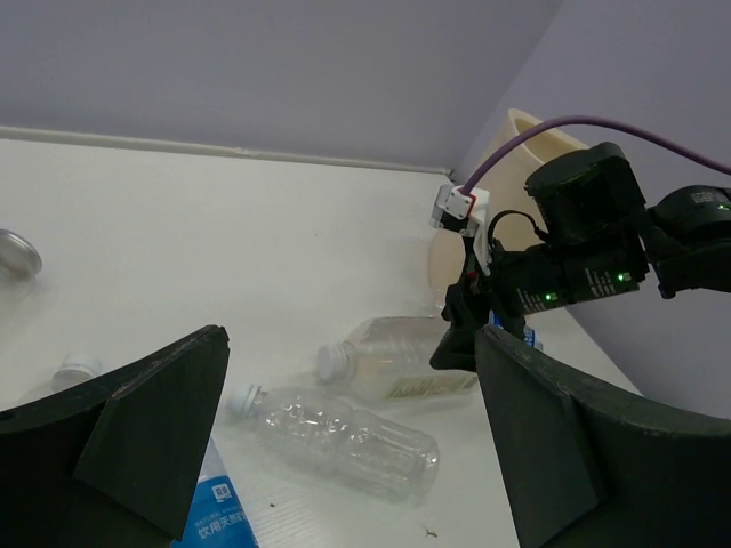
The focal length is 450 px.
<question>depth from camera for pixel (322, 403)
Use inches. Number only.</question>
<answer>19.3</answer>
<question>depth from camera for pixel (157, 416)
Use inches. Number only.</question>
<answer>3.9</answer>
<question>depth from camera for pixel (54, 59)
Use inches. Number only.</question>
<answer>22.6</answer>
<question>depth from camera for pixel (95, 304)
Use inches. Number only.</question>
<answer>18.0</answer>
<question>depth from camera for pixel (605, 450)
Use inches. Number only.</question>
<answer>2.7</answer>
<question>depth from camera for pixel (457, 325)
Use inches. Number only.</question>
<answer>15.4</answer>
